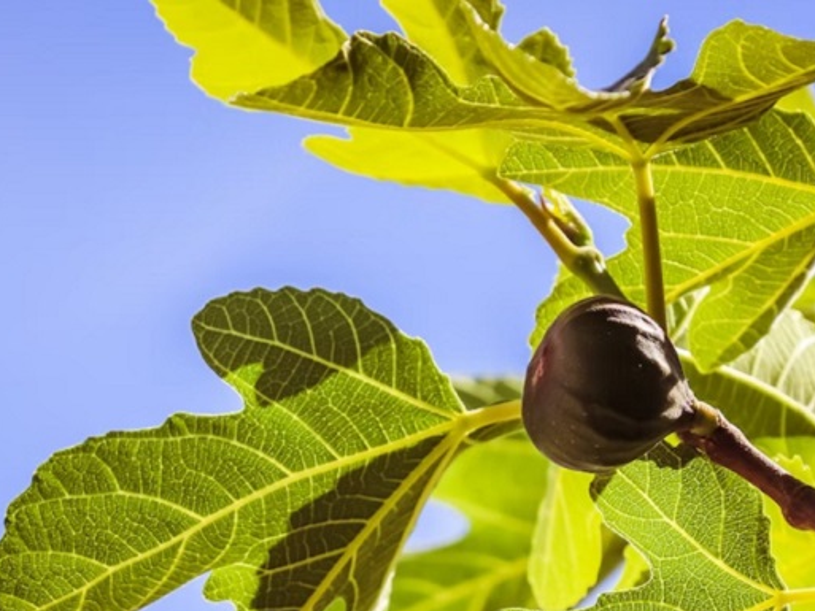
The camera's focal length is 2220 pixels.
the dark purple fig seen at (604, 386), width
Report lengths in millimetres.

approx. 40mm

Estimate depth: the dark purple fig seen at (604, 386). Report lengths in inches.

approx. 20in

